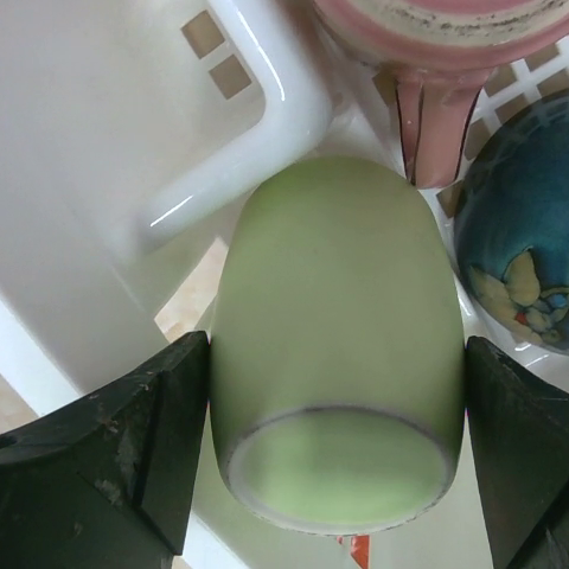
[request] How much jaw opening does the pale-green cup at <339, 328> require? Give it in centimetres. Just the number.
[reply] 6.6
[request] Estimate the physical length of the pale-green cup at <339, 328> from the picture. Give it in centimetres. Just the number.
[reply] 10.9
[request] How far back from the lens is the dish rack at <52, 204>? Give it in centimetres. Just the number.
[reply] 13.6
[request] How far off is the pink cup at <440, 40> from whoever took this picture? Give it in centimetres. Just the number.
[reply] 10.8
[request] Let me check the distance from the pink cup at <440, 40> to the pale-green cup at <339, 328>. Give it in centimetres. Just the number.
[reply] 6.7
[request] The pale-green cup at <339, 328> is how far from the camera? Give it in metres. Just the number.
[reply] 0.123
